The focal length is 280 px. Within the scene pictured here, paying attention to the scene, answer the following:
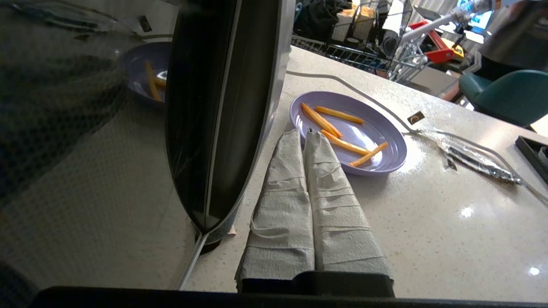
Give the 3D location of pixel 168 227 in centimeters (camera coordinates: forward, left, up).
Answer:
(27.0, 10.4, -7.3)

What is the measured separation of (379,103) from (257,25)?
526mm

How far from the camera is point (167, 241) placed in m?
0.261

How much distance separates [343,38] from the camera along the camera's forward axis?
1141 mm

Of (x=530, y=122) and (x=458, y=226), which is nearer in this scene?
(x=458, y=226)

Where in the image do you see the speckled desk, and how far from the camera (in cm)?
(428, 222), 37.6 cm

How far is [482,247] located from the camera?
369mm

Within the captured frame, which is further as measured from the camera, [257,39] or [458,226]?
[458,226]

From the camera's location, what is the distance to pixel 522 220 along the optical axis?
437 millimetres

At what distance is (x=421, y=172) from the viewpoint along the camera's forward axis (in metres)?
0.459

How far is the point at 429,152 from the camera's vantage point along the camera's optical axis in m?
0.511

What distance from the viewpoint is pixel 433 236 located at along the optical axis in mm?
360

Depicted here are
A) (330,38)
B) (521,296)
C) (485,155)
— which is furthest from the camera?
(330,38)

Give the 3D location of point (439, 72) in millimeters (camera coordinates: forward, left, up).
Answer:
(2356, -1408, 698)

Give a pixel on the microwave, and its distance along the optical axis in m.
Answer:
(222, 106), 0.136 m

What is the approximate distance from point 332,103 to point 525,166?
16.89 inches

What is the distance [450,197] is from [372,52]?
0.847 meters

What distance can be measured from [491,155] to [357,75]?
33.5cm

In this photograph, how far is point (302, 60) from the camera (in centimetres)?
66.2
